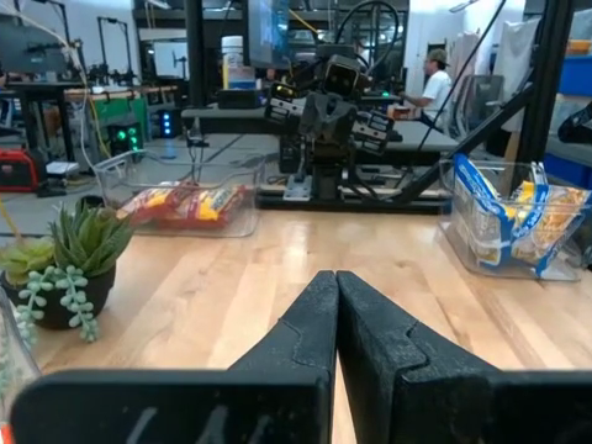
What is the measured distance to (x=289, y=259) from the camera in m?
0.559

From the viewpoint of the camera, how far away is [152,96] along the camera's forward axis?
5001 mm

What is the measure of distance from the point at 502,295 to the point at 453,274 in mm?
66

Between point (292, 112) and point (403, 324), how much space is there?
54.1 cm

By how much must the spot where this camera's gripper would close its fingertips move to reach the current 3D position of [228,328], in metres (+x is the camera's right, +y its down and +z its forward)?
(-0.079, 0.088, 0.295)

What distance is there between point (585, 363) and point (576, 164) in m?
2.325

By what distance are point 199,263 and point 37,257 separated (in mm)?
202

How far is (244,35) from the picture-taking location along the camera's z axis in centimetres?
100.4

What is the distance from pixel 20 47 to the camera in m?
3.550

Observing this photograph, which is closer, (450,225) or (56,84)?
(450,225)

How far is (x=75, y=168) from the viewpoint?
3.909 metres

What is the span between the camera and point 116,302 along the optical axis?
449 millimetres

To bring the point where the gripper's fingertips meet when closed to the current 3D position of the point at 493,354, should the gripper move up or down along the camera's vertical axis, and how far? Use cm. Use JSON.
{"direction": "down", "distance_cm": 10.3}

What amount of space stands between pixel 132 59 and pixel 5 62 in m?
1.520

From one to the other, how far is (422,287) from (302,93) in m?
0.334

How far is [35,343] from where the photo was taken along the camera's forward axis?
0.375 metres

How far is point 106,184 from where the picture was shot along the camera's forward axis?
63.5 cm

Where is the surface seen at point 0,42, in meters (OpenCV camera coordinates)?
(-2.524, -1.535, 3.421)

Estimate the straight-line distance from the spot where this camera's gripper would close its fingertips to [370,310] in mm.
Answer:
30

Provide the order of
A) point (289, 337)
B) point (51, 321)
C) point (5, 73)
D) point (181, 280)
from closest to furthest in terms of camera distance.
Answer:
point (289, 337) → point (51, 321) → point (181, 280) → point (5, 73)

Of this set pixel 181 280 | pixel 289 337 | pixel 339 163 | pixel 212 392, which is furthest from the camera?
pixel 339 163

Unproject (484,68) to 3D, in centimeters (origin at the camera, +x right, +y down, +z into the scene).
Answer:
(179.2, -146.2, 377.1)

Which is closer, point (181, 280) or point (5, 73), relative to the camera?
point (181, 280)

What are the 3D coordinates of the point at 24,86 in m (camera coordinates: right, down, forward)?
(-2.414, -1.200, 3.550)

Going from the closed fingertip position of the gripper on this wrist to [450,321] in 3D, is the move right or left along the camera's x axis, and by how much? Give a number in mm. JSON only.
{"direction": "right", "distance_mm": 153}

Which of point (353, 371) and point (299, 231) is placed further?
point (299, 231)

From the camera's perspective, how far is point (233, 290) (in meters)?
0.475
